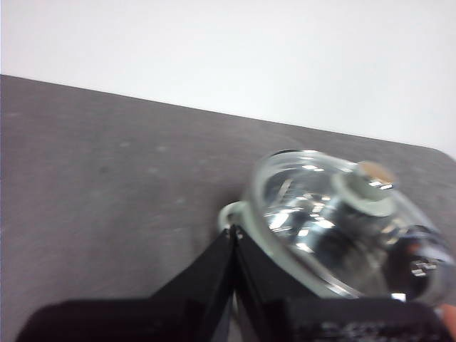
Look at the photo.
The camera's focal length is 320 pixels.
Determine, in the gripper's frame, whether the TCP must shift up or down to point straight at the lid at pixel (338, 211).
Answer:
The gripper should go down.
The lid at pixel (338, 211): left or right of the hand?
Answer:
My answer: right.
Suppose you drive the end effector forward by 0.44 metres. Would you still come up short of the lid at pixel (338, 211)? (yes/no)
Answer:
No
